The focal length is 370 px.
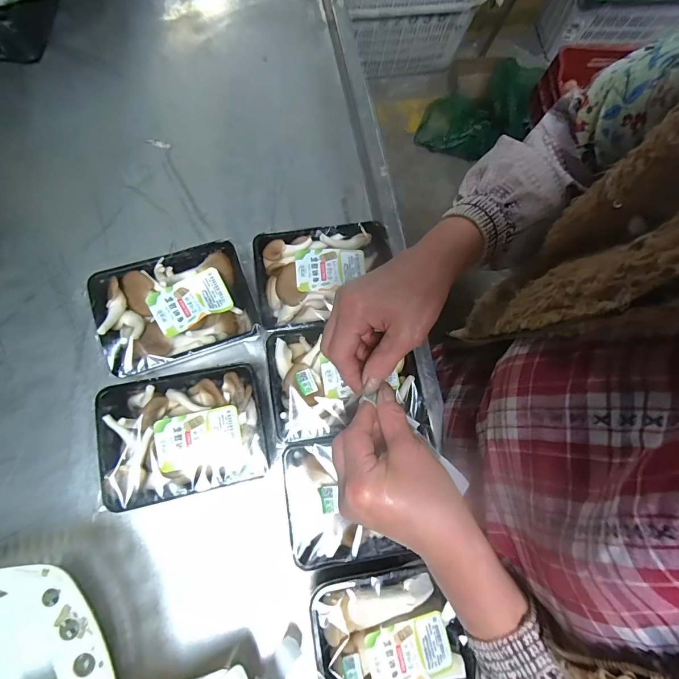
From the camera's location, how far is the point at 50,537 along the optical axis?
395 millimetres

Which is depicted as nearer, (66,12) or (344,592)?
(344,592)

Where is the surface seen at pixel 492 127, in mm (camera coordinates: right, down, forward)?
(626, -871, 1536)

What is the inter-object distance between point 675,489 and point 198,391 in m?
0.389

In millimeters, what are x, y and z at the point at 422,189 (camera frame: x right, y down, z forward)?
(329, -592, 1481)

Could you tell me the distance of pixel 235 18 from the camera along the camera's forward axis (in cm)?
58.1

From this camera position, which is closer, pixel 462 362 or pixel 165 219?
pixel 462 362

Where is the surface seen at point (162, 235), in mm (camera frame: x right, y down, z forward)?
(-231, -136, 489)

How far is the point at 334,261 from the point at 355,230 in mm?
54

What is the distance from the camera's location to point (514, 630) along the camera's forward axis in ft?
0.755

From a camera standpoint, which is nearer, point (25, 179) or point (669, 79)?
point (669, 79)

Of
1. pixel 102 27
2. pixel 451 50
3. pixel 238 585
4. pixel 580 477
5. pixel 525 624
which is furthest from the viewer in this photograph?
pixel 451 50

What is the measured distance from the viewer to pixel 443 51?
143.2 cm

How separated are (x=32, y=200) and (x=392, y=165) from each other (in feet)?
4.085

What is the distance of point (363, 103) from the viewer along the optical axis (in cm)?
51.8

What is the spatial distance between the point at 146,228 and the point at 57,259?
11.1 cm

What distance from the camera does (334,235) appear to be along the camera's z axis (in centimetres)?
44.7

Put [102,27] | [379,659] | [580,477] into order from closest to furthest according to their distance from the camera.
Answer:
[580,477], [379,659], [102,27]

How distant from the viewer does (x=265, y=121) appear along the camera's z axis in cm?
53.3

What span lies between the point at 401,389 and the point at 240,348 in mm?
182

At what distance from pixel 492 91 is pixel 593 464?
184.0 centimetres

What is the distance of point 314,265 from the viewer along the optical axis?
0.426 meters

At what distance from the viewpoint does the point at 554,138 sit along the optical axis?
0.983 feet
